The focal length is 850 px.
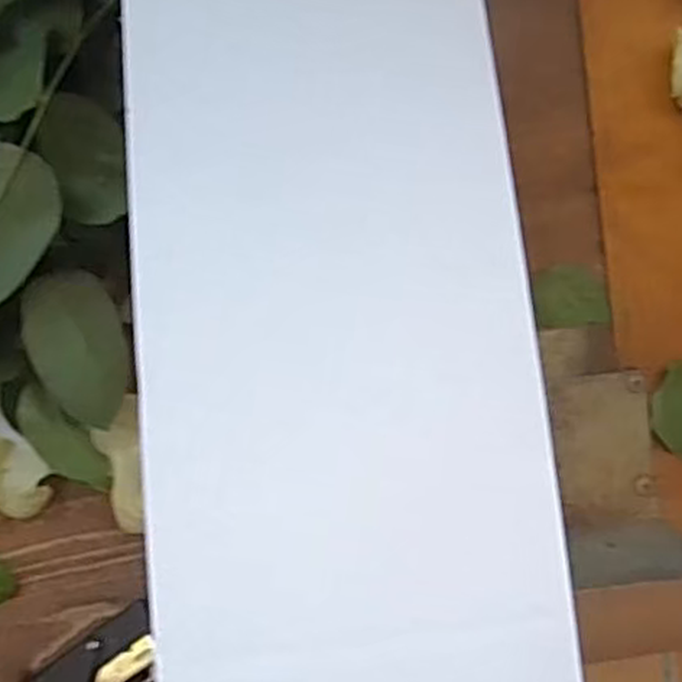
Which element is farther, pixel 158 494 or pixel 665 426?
pixel 665 426

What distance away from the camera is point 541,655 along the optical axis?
0.829ft

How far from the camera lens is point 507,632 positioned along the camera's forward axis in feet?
0.838

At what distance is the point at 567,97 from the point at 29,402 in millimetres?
321

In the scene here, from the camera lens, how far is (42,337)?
412mm

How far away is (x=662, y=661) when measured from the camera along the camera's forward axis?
457 millimetres

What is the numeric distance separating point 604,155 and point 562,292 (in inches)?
3.16

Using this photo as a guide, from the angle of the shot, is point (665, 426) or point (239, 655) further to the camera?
point (665, 426)

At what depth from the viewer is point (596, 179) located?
1.512 ft

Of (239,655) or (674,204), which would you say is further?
(674,204)

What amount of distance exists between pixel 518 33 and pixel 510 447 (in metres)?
0.296

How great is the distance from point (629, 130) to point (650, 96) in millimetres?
23

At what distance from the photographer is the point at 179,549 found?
10.10 inches

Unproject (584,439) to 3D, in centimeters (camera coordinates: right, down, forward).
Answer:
(13.0, 5.3, 44.8)

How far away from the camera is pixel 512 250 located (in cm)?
26.6

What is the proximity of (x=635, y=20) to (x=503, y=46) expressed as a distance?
2.91 inches

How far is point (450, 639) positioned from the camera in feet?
0.847

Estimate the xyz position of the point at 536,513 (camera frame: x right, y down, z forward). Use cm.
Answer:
(5.9, 5.2, 25.5)

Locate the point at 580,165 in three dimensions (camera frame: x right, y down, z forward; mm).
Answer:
(134, -99, 463)

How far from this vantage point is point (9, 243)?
1.280 feet
